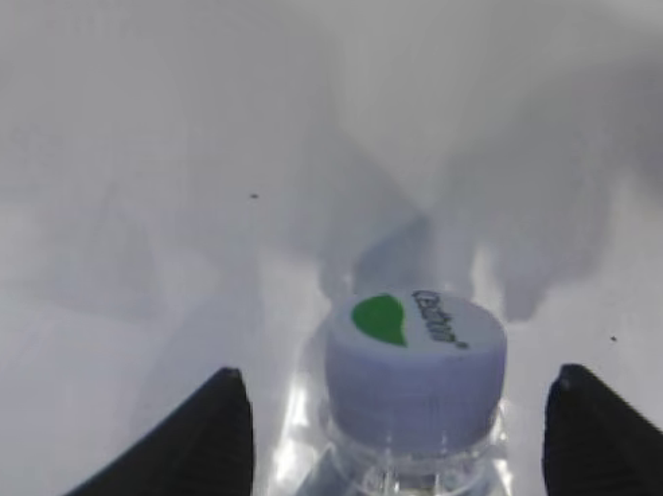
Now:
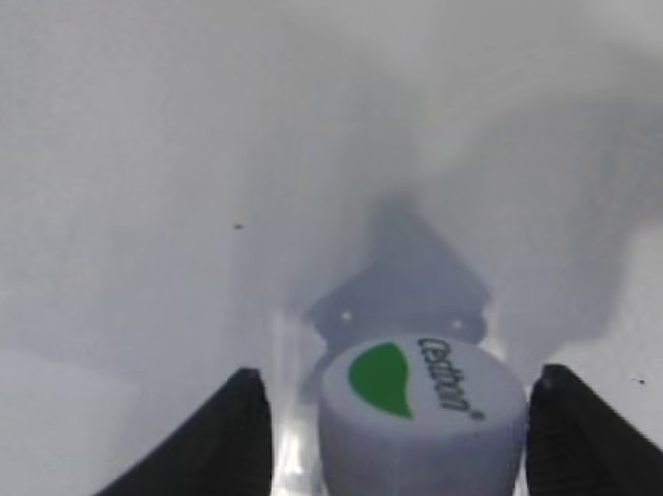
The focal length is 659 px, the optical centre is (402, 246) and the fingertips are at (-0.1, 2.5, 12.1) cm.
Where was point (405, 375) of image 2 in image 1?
[401, 316]
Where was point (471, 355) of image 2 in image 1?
[458, 304]
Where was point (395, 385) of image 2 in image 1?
[392, 323]
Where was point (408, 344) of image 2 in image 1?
[403, 296]
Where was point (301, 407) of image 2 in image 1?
[307, 364]
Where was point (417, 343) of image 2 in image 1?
[411, 295]
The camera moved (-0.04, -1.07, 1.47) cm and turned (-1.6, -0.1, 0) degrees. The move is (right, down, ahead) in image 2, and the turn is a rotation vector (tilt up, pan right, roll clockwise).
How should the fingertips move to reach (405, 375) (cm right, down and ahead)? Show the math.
In image 1: (401, 316)
Lens distortion: small
Without the rotation = (401, 316) rotated by (1.6, 0.1, 0) degrees = (402, 297)
Disparity in y = 297 − 375 = -78 px
Pixels from centre = 297 − 246 = 51 px
Depth = (focal length × move down − pixels from centre × move ahead) ÷ disparity = (659 × (-1.07) − 51 × 1.47) ÷ (-78) = (-705.13 − 74.97) ÷ (-78) = -780.1 ÷ (-78) = 10.0 cm
Right of the camera = (x − centre x) × depth ÷ focal length = (405 − 402) × 10.0 ÷ 659 = 0.0 cm
Down from the camera = (y − centre y) × depth ÷ focal length = (375 − 246) × 10.0 ÷ 659 = 2.0 cm
Offset = (right, down, depth) − fingertips = (0.0, 2.0, 10.0) − (-0.1, 2.5, 12.1) = (0.1, -0.5, -2.1) cm
Between the fingers? maybe
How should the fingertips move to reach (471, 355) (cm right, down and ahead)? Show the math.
In image 1: (458, 304)
Lens distortion: small
Without the rotation = (458, 304) rotated by (1.6, 0.1, 0) degrees = (459, 286)
Disparity in y = 286 − 355 = -69 px
Pixels from centre = 286 − 246 = 40 px
Depth = (focal length × move down − pixels from centre × move ahead) ÷ disparity = (659 × (-1.07) − 40 × 1.47) ÷ (-69) = (-705.13 − 58.8) ÷ (-69) = -763.93 ÷ (-69) = 11.1 cm
Right of the camera = (x − centre x) × depth ÷ focal length = (471 − 402) × 11.1 ÷ 659 = 1.2 cm
Down from the camera = (y − centre y) × depth ÷ focal length = (355 − 246) × 11.1 ÷ 659 = 1.8 cm
Offset = (right, down, depth) − fingertips = (1.2, 1.8, 11.1) − (-0.1, 2.5, 12.1) = (1.3, -0.7, -1.0) cm
Between the fingers? maybe
